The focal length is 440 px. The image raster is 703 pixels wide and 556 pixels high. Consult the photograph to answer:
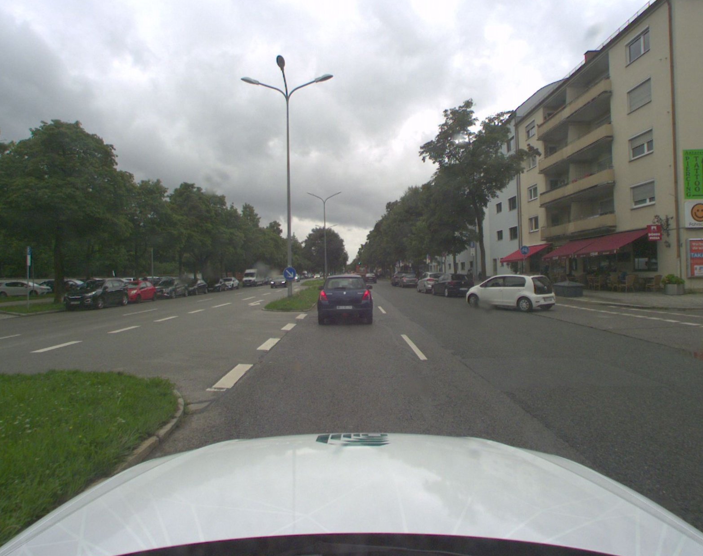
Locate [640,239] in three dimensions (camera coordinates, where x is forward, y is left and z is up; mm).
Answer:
(26263, -17205, 2308)

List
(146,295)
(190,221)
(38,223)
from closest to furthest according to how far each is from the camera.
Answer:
1. (38,223)
2. (146,295)
3. (190,221)

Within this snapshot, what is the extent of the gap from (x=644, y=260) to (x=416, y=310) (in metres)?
17.4

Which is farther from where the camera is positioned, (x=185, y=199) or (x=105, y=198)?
(x=185, y=199)

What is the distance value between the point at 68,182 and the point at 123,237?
904 cm

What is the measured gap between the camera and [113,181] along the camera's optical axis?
25.6 meters

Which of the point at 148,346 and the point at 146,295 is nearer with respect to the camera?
the point at 148,346

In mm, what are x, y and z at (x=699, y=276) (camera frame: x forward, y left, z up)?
(21408, -16843, 89)

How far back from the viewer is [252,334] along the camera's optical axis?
10828mm

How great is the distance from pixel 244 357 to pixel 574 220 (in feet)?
97.4

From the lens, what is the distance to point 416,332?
1114cm

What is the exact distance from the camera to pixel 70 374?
5935 mm

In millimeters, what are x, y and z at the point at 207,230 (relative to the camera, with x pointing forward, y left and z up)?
(45390, 15168, 4896)

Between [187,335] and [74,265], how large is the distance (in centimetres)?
7645

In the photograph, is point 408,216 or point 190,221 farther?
point 408,216

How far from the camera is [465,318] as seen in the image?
14.4m

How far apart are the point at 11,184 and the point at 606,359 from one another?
2840 centimetres

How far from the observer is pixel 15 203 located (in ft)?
74.6

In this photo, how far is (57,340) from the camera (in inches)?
435

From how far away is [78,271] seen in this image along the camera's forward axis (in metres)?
74.3

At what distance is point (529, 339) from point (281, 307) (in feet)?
33.7

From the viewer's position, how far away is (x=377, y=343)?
9517 mm

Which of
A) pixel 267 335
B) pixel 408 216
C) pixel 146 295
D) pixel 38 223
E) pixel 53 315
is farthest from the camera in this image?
pixel 408 216
